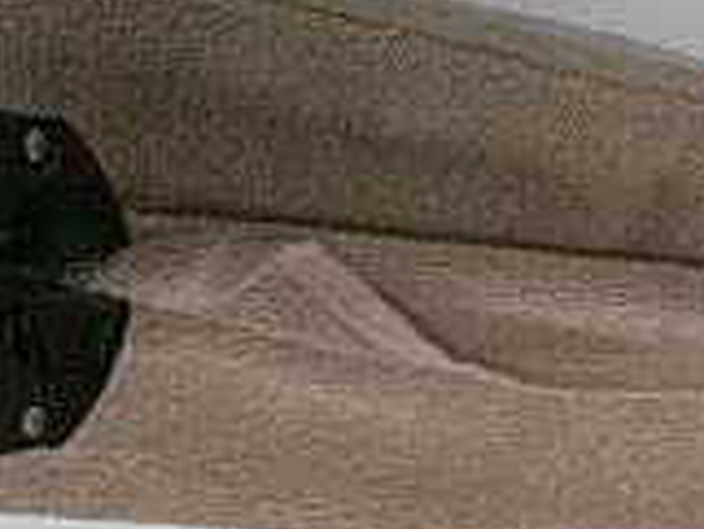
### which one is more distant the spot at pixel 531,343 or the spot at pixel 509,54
spot at pixel 531,343

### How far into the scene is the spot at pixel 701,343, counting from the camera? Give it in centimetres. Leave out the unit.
25.5

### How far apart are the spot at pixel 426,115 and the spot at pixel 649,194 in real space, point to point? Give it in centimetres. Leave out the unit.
6.5

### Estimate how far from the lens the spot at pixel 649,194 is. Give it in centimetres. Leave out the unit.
24.5

